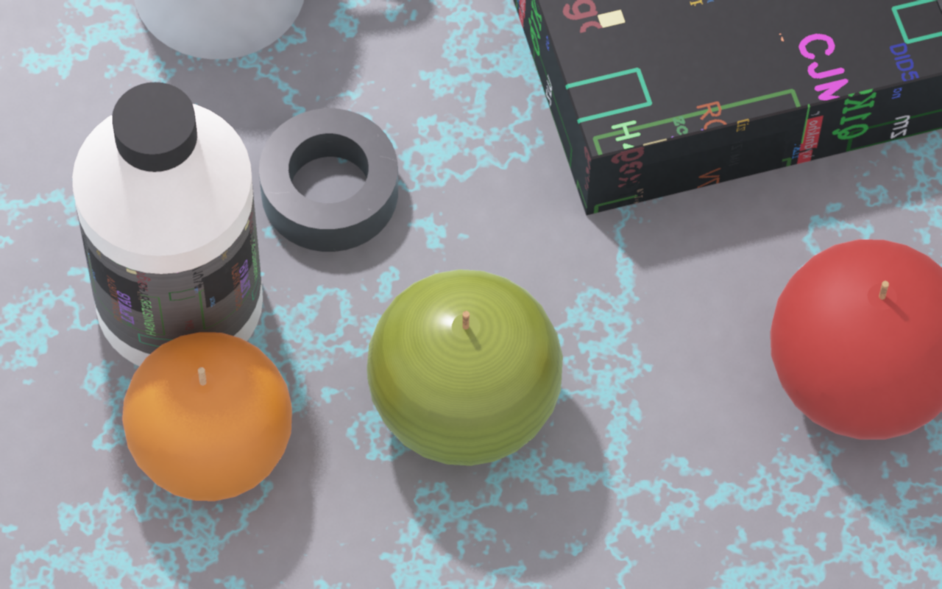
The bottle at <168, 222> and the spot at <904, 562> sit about 0.31 m from each other.
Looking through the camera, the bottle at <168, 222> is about 1.24 m away.
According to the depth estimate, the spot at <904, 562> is 1.30 m from the camera.
